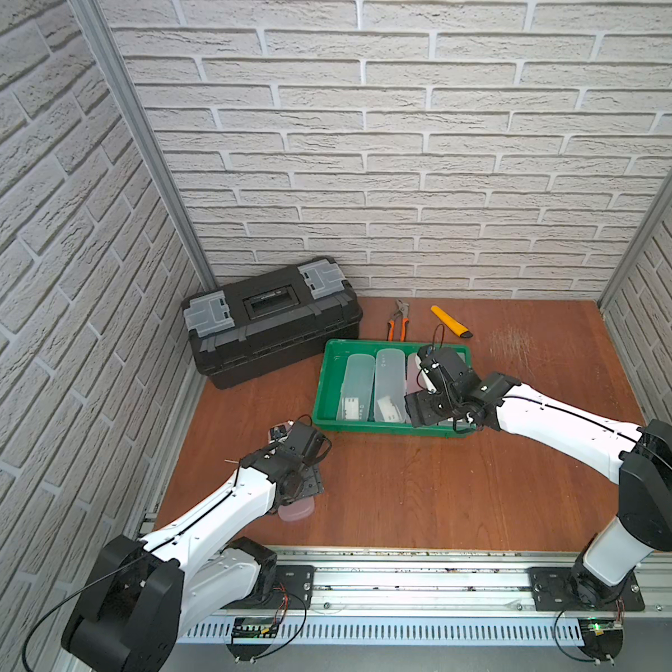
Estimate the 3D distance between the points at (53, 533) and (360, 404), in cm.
60.0
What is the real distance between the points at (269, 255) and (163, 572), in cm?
88.0
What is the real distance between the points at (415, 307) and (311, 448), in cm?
62.1
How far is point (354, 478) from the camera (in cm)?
89.4
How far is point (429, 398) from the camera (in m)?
0.78
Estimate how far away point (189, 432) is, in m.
0.96
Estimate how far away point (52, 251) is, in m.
0.65
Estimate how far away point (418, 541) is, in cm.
81.6
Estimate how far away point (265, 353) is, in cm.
97.7
